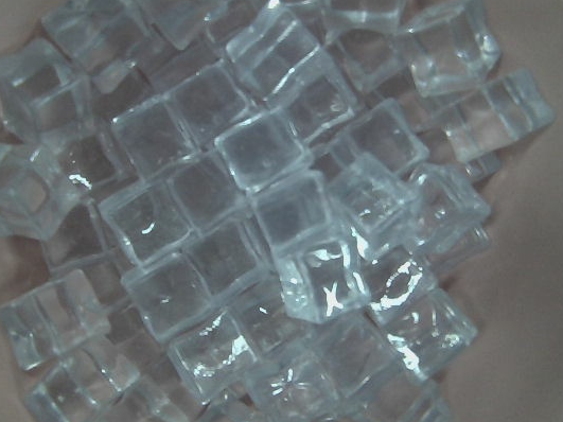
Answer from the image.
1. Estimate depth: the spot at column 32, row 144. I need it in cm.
approx. 14.1 centimetres
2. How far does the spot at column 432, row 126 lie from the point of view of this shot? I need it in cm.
approx. 16.8 centimetres
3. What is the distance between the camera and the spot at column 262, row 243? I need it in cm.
approx. 16.0 centimetres
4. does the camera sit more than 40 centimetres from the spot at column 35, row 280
no
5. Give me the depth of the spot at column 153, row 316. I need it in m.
approx. 0.158 metres
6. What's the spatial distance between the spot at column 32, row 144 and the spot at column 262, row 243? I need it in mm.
approx. 75 millimetres
